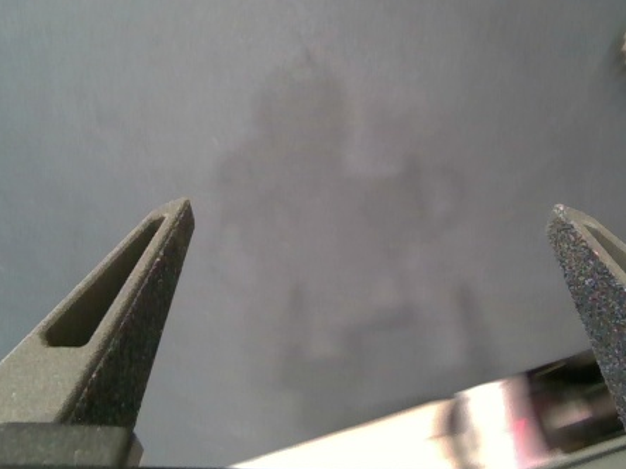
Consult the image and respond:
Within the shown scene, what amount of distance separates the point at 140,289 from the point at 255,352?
0.221 metres

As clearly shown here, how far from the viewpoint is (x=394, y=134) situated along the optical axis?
305 millimetres

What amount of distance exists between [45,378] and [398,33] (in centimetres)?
30.6

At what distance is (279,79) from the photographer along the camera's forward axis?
12.58 inches

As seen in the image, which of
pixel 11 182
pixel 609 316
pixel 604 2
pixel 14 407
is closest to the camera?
pixel 14 407

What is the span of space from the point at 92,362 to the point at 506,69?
30.8 cm

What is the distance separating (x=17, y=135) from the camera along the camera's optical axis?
1.113ft

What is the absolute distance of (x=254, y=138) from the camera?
1.041ft

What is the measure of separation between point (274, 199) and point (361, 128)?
76 mm

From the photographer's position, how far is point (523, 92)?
0.296 meters

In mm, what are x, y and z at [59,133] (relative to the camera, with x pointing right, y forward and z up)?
(-182, 335, 73)

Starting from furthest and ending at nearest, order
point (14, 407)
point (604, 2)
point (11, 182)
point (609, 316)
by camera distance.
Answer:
point (11, 182)
point (604, 2)
point (609, 316)
point (14, 407)

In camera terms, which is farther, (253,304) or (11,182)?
(11,182)

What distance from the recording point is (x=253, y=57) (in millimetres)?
324

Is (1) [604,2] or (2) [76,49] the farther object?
(2) [76,49]

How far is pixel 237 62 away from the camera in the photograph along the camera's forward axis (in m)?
0.325

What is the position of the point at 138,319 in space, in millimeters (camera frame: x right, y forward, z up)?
(-34, 90, -16)

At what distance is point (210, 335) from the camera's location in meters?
0.307

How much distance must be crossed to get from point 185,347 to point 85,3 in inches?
10.42

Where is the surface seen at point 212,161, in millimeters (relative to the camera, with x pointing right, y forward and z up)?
(-69, 319, 51)

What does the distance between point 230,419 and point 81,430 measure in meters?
0.255

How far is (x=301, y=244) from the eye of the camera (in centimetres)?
30.6
